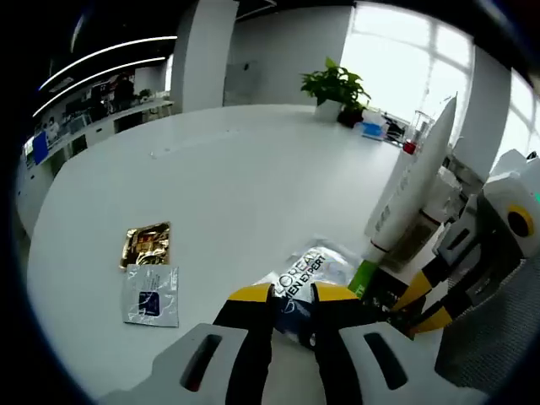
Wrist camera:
Prompt: What's the camera's distance to the spot at pixel <256, 94>, in meters? A rough figure will do.
Response: 2.51m

Prompt: Order the spot at pixel <376, 95> and the spot at pixel <225, 247> by distance to the camera: which is closest?
Response: the spot at pixel <225, 247>

Prompt: Compute the depth difference, the spot at pixel <273, 126> minus the spot at pixel <229, 249>. In meters, please. A rough figure will do.
Response: 0.41m

Prompt: Work out whether the spot at pixel <175, 165> or the spot at pixel <263, 213> is the more distant one.
Response: the spot at pixel <175, 165>

Prompt: How far is the spot at pixel <175, 165> located from the spot at pixel <225, 247>, in meters? A rough figure will do.
Response: 0.23m

